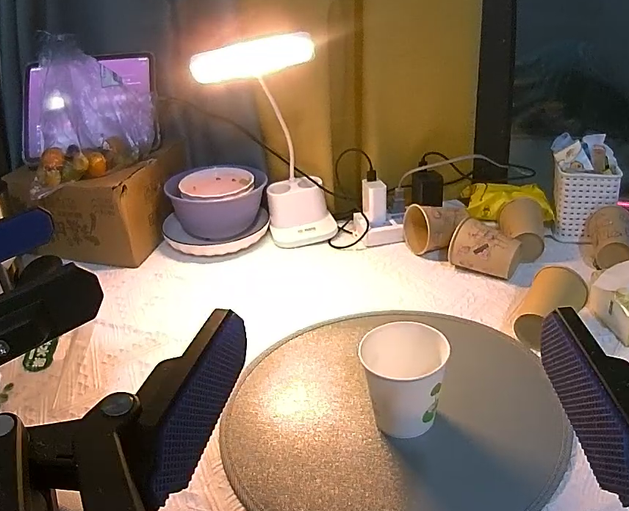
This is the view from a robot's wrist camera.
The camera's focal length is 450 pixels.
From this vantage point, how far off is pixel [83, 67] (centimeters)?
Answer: about 61.1 cm
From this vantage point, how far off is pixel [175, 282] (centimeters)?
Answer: about 60.0 cm
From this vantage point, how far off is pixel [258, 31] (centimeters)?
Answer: about 59.9 cm
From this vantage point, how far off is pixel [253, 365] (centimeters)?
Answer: about 45.2 cm
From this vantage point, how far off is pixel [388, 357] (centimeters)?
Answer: about 36.8 cm
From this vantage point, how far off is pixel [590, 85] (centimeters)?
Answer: about 68.1 cm
